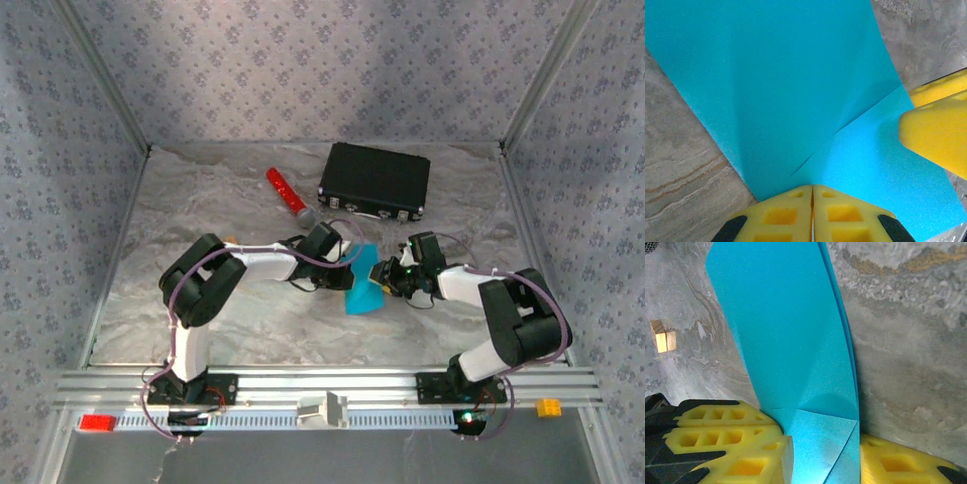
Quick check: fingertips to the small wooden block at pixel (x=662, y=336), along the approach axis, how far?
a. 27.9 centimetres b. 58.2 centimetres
a.
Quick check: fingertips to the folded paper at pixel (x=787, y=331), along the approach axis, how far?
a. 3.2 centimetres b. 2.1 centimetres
a.
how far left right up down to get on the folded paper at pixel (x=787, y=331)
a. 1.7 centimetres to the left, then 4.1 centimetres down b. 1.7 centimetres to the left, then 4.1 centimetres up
b.
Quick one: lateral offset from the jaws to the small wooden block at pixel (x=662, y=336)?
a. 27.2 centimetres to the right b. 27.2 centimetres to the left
b.
